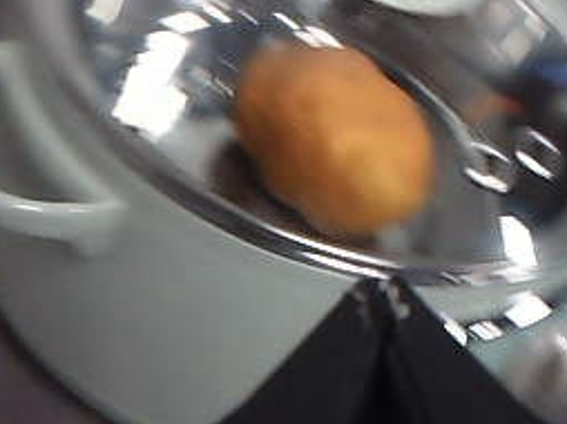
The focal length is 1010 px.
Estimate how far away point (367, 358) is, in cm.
10.8
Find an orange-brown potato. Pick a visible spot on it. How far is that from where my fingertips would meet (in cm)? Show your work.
Where the fingertips would meet: at (379, 310), depth ≈ 13.3 cm
Orange-brown potato: at (335, 139), depth ≈ 36.2 cm
Ahead = object depth − fingertip depth = 36.2 − 13.3 = 22.9 cm
Right of the fingertips ≈ -1.6 cm
Down from the fingertips ≈ -1.5 cm
Straight-line distance = √(ahead² + right² + down²) = √(22.9² + (-1.6)² + (-1.5)²) = 23.0 cm
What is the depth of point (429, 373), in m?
0.102
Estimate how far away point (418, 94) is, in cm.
44.1
